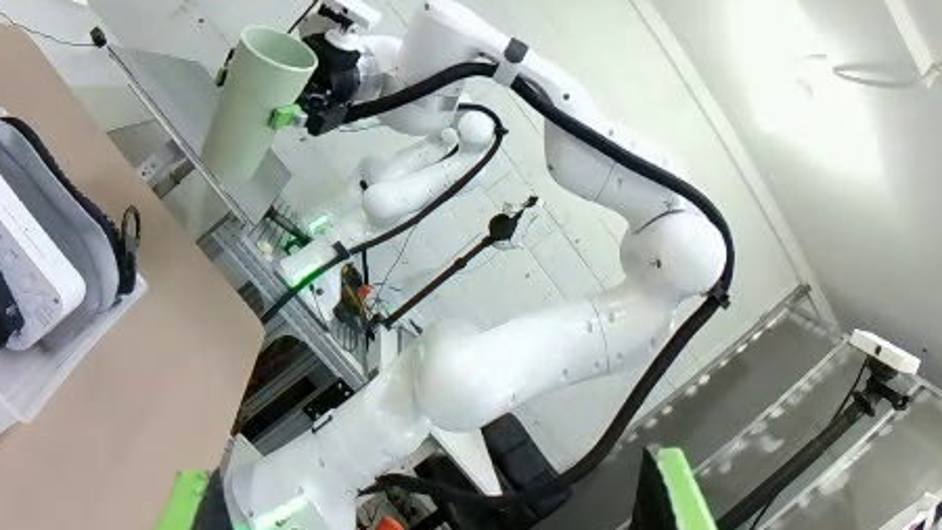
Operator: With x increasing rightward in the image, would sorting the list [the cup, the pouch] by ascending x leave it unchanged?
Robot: No
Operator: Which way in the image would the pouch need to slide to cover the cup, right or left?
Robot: Right
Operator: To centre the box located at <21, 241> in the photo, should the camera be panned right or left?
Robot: Left
